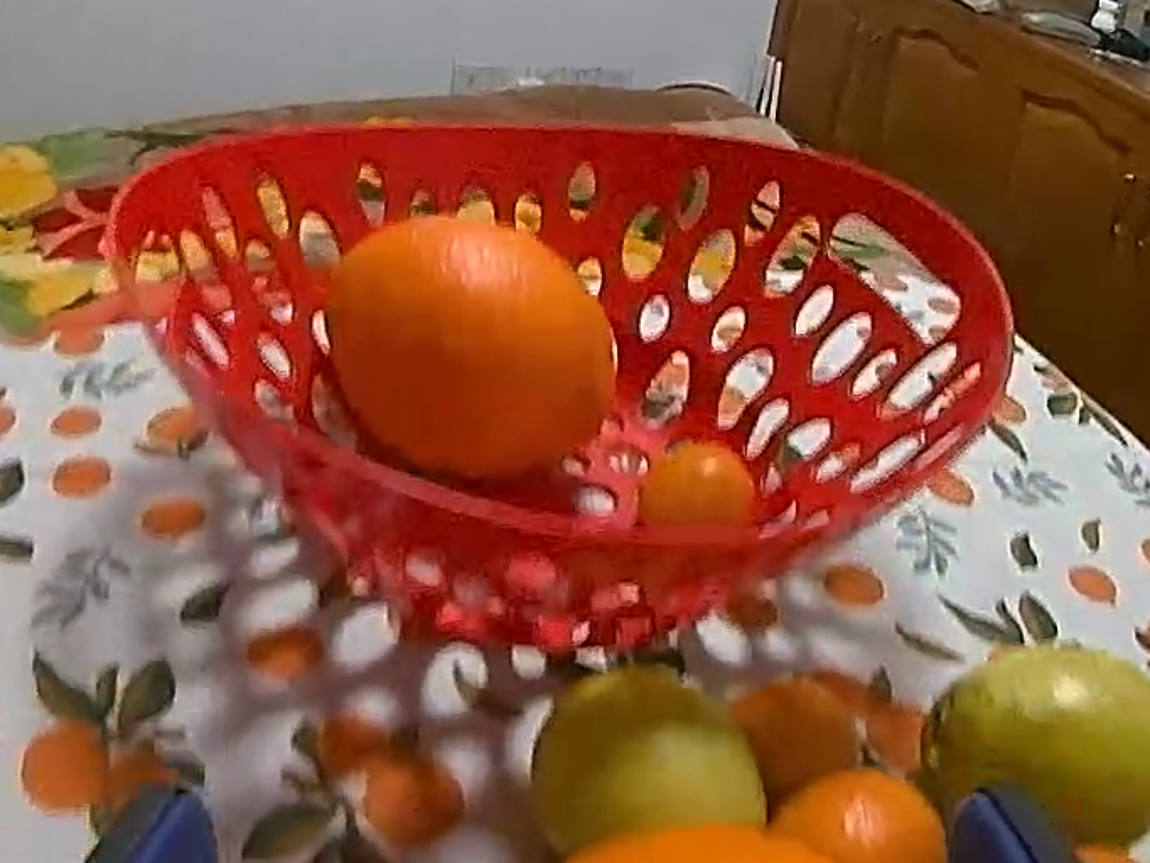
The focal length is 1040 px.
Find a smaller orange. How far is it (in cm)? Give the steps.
Position in the image: (695, 484)
Endpoints: (641, 483), (752, 483)
Apparent span = 752 - 641 = 111 px
Actual span ≈ 3.4 cm
Distance = focal length · actual span / apparent span = 1040 · 3.4 / 111 = 31.9 cm
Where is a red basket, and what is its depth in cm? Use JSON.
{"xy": [798, 386], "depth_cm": 34.0}
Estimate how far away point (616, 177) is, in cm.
37.4
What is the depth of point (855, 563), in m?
0.339
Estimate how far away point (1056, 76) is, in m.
1.520
